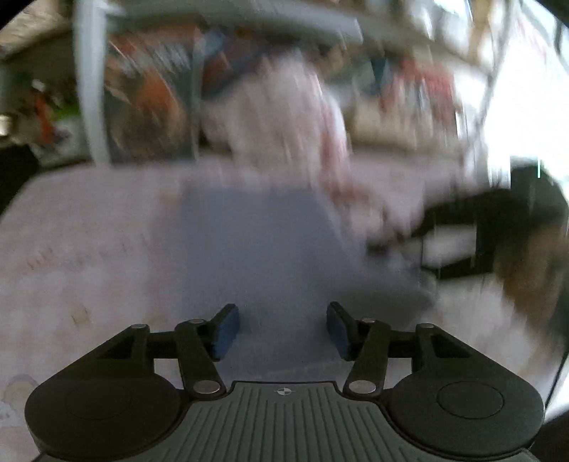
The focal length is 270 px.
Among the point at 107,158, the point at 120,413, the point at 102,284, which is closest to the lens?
the point at 120,413

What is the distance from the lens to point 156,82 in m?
0.344

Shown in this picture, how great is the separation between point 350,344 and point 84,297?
0.269 meters

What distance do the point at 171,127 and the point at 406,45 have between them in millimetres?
506

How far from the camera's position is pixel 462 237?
168 mm

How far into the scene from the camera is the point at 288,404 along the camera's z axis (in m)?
0.055

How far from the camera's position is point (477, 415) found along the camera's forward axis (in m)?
0.039

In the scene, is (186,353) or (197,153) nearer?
(186,353)

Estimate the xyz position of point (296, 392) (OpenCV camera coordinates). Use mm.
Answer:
(3, 37, 59)

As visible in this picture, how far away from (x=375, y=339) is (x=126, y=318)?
0.226 metres

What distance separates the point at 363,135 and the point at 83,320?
646 millimetres

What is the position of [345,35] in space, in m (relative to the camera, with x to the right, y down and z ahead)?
(0.113, -0.398, 0.380)

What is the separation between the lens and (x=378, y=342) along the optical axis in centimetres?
8.3

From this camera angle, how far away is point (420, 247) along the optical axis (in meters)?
0.189

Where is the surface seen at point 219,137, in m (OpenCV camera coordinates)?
(-0.118, -0.193, 0.439)

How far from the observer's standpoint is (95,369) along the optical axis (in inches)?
2.24

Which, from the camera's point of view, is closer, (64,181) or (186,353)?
(186,353)

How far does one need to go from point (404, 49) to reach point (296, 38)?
23.4 centimetres

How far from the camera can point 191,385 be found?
2.36 inches

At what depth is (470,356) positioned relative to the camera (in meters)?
0.063

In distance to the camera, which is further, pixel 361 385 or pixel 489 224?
pixel 489 224

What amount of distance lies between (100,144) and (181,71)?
0.640 ft

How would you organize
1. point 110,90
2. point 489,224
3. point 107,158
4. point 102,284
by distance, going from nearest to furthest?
point 489,224
point 102,284
point 110,90
point 107,158
